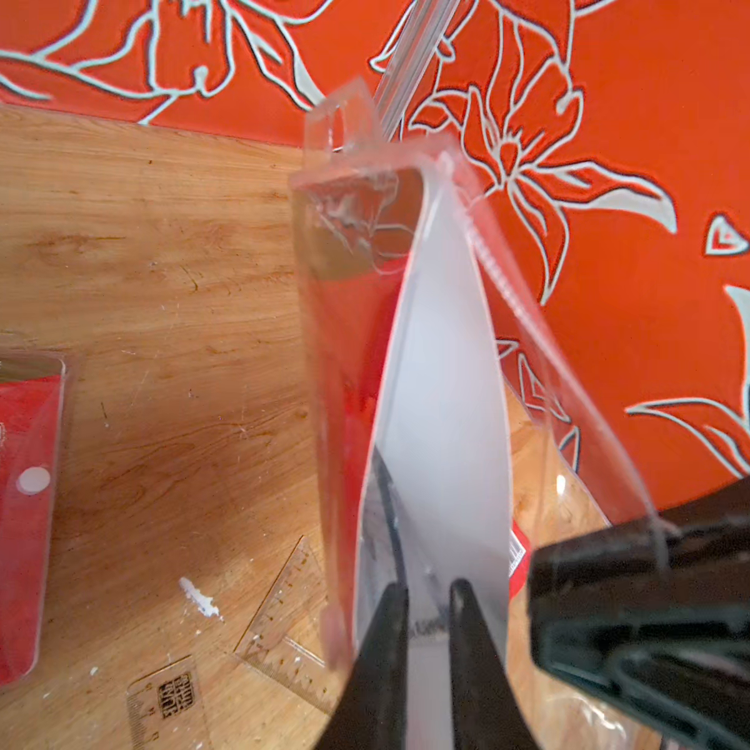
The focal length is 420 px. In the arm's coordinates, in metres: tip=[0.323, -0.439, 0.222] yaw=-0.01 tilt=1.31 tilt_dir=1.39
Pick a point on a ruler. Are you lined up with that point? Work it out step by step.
Ruler: at (166, 714)
Spot straight below the gripper: (222, 721)
Offset right in the image ≈ -0.026 m
Offset up in the image ≈ 0.002 m
Image right, in the arm's axes = (cos(yaw), sin(yaw)) = (cos(-0.01), sin(-0.01)) = (1.000, -0.010)
Image up, in the arm's axes = (-sin(yaw), cos(yaw)) = (0.010, 1.000)
Move = offset right × image right + offset up × image up = -0.026 × (1.000, -0.010) + 0.002 × (0.010, 1.000) = (-0.026, 0.002) m
Target = tip + move = (0.323, -0.439) + (-0.026, 0.002) = (0.297, -0.437) m
Distance to move = √((-0.026)² + 0.002²) = 0.026 m
Lined up (within 0.02 m)? 0.026 ≥ 0.02, so no
